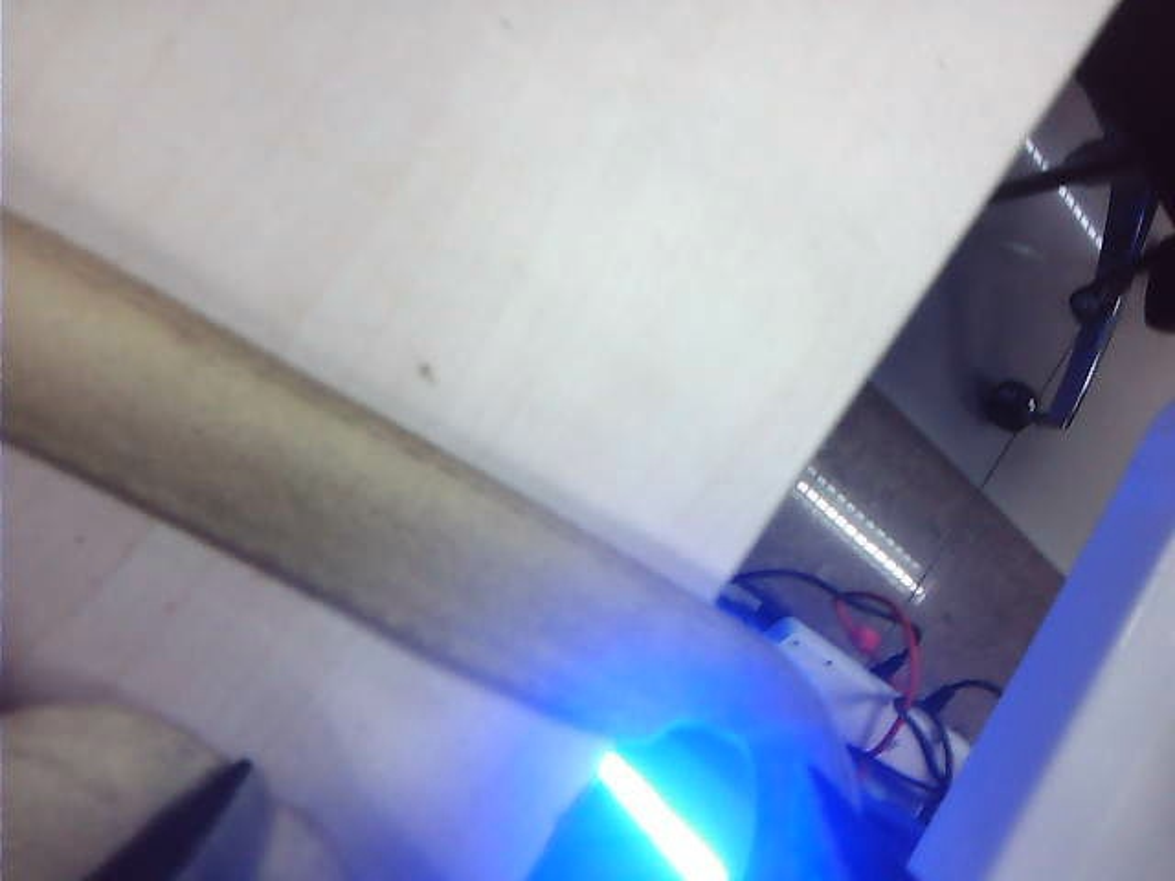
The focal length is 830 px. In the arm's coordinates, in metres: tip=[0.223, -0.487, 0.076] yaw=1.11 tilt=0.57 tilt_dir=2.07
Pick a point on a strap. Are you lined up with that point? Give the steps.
Strap: at (333, 498)
Where the gripper would land: (457, 668)
Error right in the image ≈ -0.020 m
Error up in the image ≈ 0.028 m
Image right, in the arm's axes = (cos(yaw), sin(yaw)) = (cos(1.11), sin(1.11)) = (0.445, 0.896)
Image up, in the arm's axes = (-sin(yaw), cos(yaw)) = (-0.896, 0.445)
Move = error right * image right + error up * image up = -0.020 * (0.445, 0.896) + 0.028 * (-0.896, 0.445) = (-0.034, -0.005) m
Target = tip + move = (0.223, -0.487) + (-0.034, -0.005) = (0.189, -0.492) m
Length of the move = sqrt((-0.034)^2 + (-0.005)^2) = 0.034 m
Lined up (within 0.02 m)? 0.034 >= 0.02, so no
